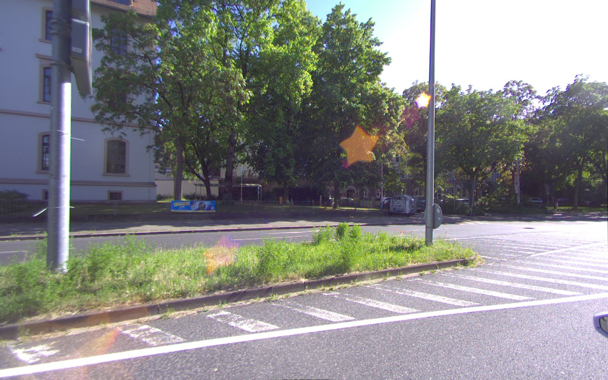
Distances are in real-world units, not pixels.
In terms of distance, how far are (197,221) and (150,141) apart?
9.64 meters

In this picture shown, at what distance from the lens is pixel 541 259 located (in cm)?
714

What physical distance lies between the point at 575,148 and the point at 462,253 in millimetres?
37580

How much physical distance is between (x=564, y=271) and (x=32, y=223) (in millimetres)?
19579

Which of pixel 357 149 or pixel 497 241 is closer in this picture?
pixel 497 241

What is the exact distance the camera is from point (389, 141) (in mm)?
25081

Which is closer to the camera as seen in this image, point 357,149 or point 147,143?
point 147,143

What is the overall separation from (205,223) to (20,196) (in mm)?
10167

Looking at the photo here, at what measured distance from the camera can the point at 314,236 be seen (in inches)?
300

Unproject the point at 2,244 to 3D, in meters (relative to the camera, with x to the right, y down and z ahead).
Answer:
(-9.38, 1.54, 9.62)

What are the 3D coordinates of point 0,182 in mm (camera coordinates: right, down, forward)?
(-18257, -548, 18613)

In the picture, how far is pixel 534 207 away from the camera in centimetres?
3386

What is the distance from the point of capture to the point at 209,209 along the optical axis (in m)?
18.6

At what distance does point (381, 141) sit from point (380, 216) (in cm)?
613

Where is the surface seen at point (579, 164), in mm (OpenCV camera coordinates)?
(37726, -3748, 43058)

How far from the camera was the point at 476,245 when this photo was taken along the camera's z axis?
8630 millimetres

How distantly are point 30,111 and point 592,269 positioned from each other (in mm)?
26914

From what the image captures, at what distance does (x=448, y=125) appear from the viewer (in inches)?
1131

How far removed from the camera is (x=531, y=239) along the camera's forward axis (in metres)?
10.1

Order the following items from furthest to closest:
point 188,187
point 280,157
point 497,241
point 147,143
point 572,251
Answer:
1. point 188,187
2. point 280,157
3. point 147,143
4. point 497,241
5. point 572,251

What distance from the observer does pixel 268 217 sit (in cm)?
1920

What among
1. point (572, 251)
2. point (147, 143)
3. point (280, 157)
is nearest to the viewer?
point (572, 251)
